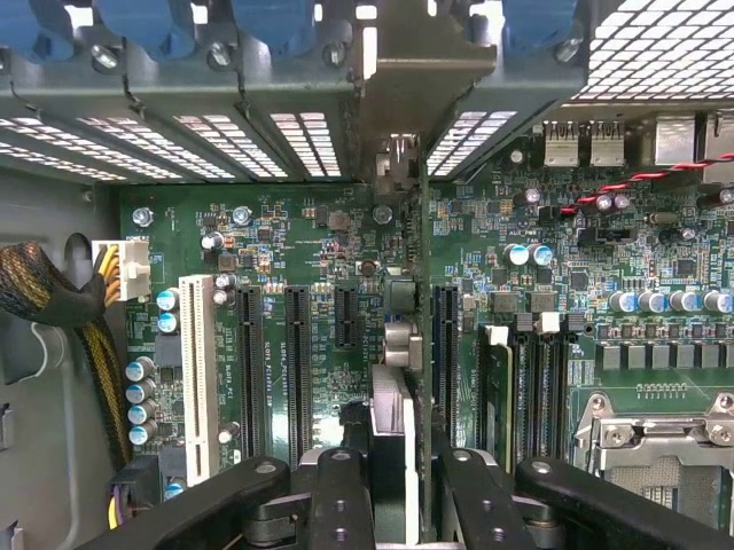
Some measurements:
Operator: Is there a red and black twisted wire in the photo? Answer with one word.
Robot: Yes
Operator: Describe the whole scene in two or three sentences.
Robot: The photo looks into an open computer case with a green circuit board full of slots, capacitors and connectors. A black gripper reaches in from the bottom, around an upright expansion card. Metal slot covers with vent holes run along the top, and a bundle of cables is on the left.
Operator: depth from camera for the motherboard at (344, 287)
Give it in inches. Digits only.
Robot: 7
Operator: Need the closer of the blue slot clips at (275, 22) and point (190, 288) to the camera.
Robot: blue slot clips at (275, 22)
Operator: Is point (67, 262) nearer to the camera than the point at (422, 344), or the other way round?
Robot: point at (422, 344)
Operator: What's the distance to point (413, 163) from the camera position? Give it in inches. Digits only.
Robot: 5
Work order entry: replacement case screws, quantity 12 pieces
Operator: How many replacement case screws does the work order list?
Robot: The work order lists 12 pieces.
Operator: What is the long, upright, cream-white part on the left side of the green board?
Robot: It is an expansion slot on the motherboard.
